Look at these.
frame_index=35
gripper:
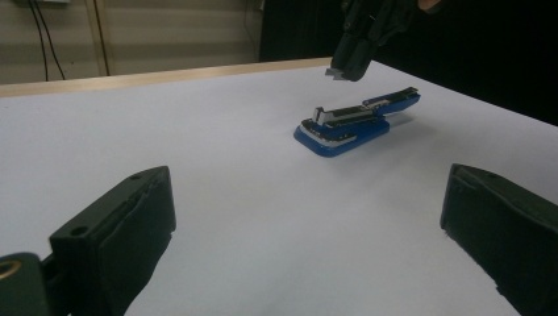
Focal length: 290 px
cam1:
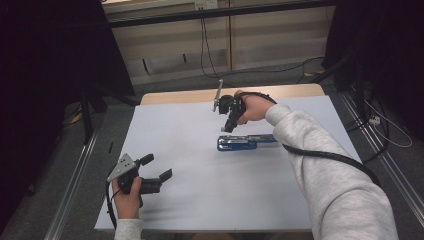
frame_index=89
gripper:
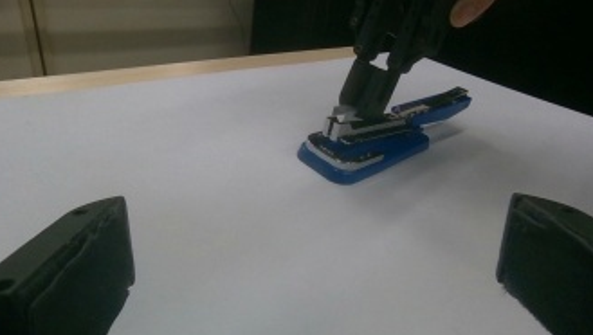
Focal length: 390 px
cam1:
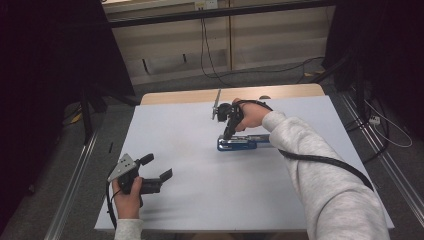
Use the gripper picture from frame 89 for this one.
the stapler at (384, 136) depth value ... 34 cm.
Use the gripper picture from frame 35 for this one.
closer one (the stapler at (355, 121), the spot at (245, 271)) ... The spot at (245, 271).
